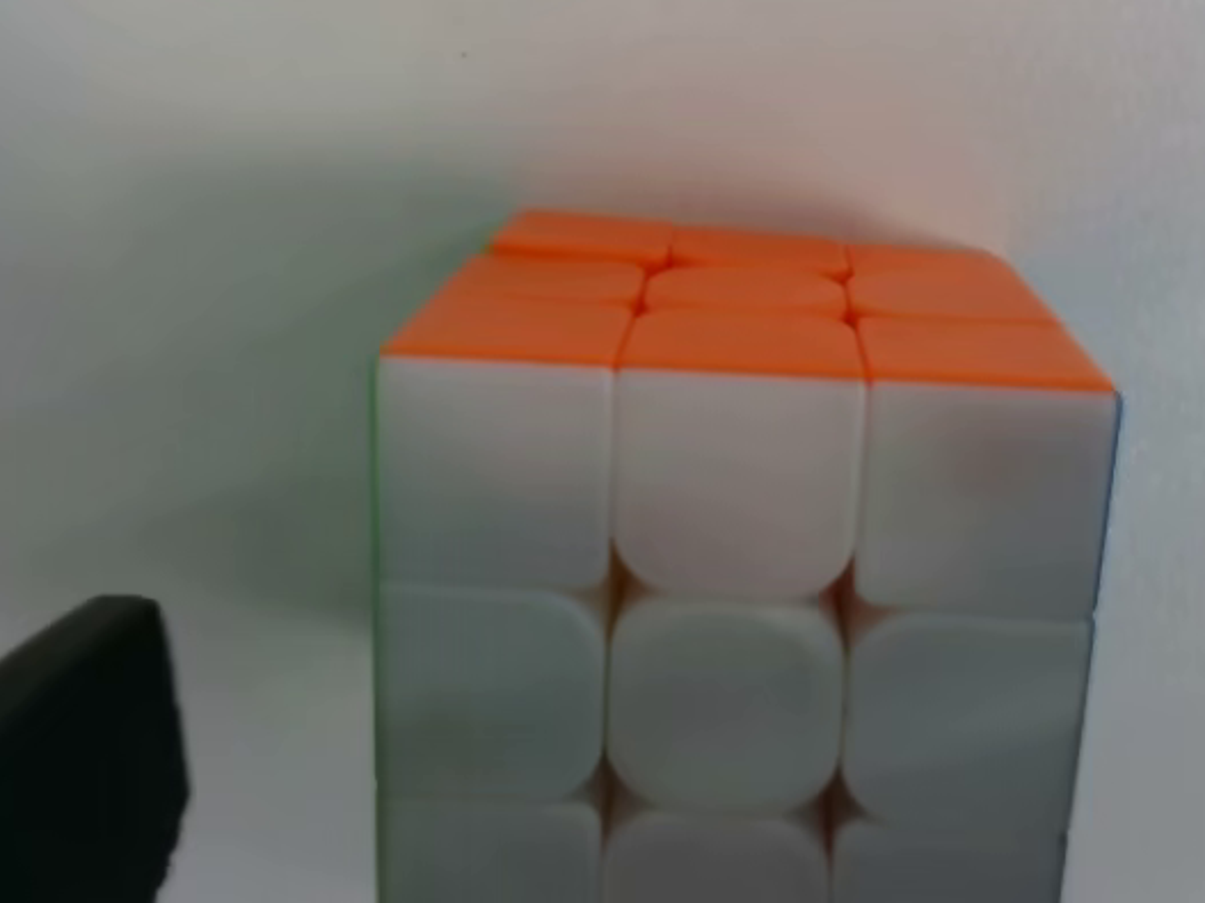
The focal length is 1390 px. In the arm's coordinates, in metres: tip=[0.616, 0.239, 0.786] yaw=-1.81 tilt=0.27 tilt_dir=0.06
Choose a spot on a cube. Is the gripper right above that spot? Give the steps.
Cube: at (995, 417)
Spot straight below the gripper: (721, 681)
Gap right in the image ≈ 0.022 m
Gap up in the image ≈ 0.025 m
Image right, in the arm's axes = (cos(yaw), sin(yaw)) = (cos(-1.81), sin(-1.81)) = (-0.237, -0.972)
Image up, in the arm's axes = (-sin(yaw), cos(yaw)) = (0.972, -0.237)
Move = gap right × image right + gap up × image up = 0.022 × (-0.237, -0.972) + 0.025 × (0.972, -0.237) = (0.019, -0.027) m
New position = tip + move = (0.616, 0.239) + (0.019, -0.027) = (0.635, 0.212) m
Length of the move = √(0.019² + (-0.027)²) = 0.033 m
Lined up (within 0.02 m)? 0.033 ≥ 0.02, so no
